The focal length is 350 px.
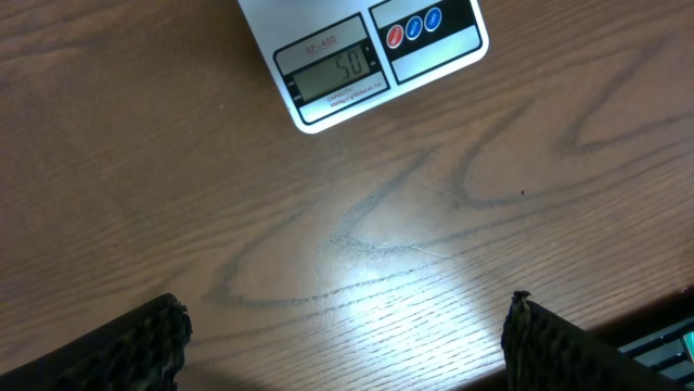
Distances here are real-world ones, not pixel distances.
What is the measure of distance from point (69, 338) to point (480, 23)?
410 millimetres

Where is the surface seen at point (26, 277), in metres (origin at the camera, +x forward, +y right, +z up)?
(0.286, -0.265, -0.067)

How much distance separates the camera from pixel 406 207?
0.281 m

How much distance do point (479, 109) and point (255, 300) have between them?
236 mm

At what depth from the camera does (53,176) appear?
27.5 centimetres

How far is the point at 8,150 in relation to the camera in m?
0.272

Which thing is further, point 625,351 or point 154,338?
point 625,351

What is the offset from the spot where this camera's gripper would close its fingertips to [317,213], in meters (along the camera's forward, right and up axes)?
(0.186, -0.025, 0.020)

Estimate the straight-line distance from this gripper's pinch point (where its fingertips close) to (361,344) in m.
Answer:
0.221

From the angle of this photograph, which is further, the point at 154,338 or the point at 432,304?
the point at 432,304

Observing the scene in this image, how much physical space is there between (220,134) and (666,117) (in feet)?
1.143

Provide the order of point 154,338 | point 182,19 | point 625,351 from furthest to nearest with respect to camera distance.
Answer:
point 625,351
point 182,19
point 154,338

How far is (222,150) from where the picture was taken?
10.78 inches

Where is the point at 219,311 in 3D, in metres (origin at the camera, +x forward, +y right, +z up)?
(0.291, -0.108, -0.095)

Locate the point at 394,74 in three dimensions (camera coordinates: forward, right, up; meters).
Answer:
(0.251, 0.032, 0.087)

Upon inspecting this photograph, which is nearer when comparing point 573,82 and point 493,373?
point 573,82

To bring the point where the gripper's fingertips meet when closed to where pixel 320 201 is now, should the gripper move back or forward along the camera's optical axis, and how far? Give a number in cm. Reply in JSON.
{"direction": "forward", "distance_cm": 18.4}

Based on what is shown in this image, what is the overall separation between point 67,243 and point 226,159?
0.149 metres

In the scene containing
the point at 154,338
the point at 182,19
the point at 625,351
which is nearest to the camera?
the point at 154,338

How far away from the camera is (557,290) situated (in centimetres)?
29.1

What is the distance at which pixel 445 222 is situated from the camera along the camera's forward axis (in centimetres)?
28.3

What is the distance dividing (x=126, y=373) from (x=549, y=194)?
0.295m

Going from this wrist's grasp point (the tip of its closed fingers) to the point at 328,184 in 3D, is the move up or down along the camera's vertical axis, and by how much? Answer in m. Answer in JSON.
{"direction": "up", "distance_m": 0.043}

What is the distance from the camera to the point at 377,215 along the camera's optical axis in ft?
0.924

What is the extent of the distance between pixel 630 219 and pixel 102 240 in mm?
429

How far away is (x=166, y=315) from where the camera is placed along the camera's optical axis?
0.306 feet

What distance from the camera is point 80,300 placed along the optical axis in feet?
0.947
